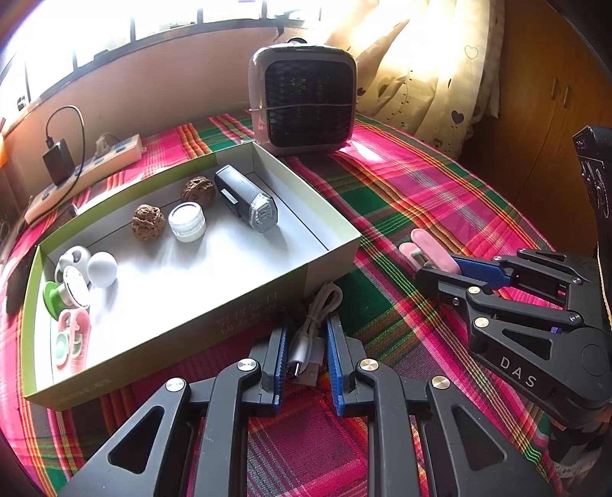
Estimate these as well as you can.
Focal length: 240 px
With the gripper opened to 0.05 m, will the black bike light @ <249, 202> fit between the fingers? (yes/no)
yes
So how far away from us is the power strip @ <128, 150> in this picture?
About 24.3 cm.
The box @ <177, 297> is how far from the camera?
It's 13.2 cm away.
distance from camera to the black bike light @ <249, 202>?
Estimated at 15.3 cm.
